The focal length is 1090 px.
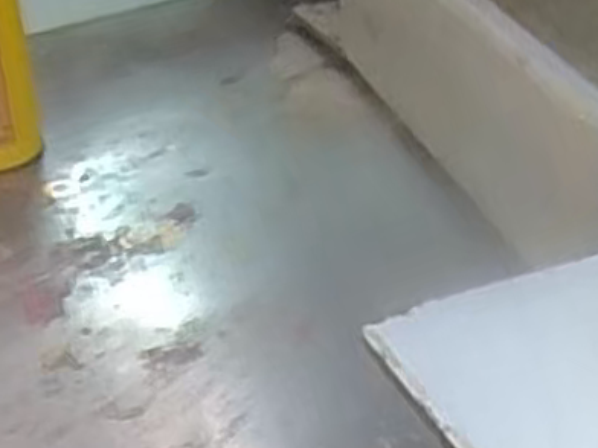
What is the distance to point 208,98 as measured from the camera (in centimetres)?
100.3

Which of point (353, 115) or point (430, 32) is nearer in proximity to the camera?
point (430, 32)

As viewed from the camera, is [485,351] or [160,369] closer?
[485,351]

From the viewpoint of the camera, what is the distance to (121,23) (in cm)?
113.2

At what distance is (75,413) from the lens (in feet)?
2.12

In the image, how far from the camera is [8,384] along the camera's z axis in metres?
0.67

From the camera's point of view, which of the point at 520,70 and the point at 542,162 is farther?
the point at 542,162

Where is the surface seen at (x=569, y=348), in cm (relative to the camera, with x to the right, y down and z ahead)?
(12.0, 5.6, 49.6)

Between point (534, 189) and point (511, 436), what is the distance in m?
0.34

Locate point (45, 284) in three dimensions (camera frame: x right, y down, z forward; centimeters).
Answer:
(-17.7, 4.2, 75.5)

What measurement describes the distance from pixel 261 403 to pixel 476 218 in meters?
0.24

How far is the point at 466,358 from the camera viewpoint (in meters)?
0.50

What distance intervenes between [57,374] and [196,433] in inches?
4.16

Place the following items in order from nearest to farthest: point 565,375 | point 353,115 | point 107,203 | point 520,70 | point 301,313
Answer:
point 565,375 → point 520,70 → point 301,313 → point 107,203 → point 353,115

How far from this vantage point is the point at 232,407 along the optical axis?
652 mm

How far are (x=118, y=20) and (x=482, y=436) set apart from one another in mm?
792

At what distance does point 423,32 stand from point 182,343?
0.933 feet

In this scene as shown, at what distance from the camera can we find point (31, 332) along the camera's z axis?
71.3 cm

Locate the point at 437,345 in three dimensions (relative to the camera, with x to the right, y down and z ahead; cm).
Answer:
(6.4, 5.6, 51.1)

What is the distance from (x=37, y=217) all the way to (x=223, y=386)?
0.819 ft

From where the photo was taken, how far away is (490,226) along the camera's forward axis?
0.80m

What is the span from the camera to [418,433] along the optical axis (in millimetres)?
637

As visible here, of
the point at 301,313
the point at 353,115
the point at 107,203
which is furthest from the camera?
the point at 353,115
